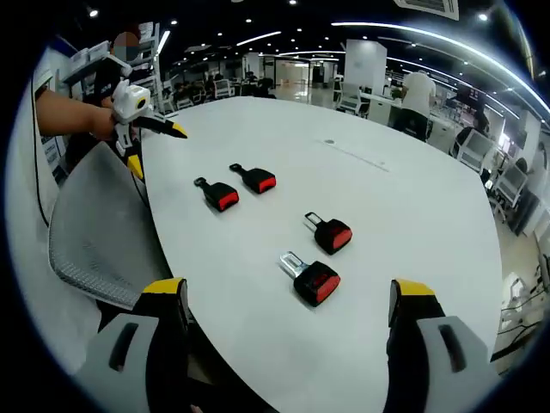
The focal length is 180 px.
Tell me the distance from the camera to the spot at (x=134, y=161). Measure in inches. 10.5 inches or so.
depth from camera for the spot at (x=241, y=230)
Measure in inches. It's about 12.7 inches away.
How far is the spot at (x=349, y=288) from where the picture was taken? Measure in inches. 9.4 inches.
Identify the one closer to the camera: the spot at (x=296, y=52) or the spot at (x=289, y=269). I'd say the spot at (x=289, y=269).
